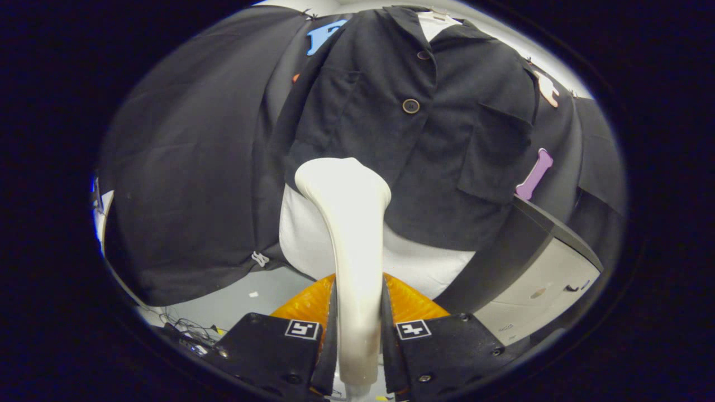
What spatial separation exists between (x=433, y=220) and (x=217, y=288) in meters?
1.60

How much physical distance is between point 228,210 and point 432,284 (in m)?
1.07

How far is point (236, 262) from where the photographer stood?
1.09 metres

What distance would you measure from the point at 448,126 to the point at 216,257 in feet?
4.68

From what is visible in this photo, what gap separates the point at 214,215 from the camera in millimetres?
789

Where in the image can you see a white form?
(416, 262)

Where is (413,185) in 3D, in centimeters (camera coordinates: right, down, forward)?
(6.4, -3.3, 22.1)

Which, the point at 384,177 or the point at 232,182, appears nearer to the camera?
the point at 384,177

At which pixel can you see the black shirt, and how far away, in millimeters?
[413,139], 203 millimeters

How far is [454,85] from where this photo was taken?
0.17m

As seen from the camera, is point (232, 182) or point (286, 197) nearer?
point (286, 197)

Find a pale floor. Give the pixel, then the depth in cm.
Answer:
(240, 304), 87.8 cm

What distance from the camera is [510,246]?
201mm

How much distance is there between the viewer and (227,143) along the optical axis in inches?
25.99

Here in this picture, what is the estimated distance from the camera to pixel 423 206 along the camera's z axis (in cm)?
22.4

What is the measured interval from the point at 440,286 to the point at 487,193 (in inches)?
7.31

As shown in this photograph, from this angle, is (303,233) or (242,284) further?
(242,284)

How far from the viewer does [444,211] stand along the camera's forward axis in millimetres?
220

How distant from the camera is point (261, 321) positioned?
59 mm

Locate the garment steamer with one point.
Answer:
[352,245]

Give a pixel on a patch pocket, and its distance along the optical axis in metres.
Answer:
(494,156), 0.182 metres

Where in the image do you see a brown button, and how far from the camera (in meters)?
(411, 106), 0.192 meters

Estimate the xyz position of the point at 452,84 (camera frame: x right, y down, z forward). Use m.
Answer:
(0.122, -0.193, 0.167)
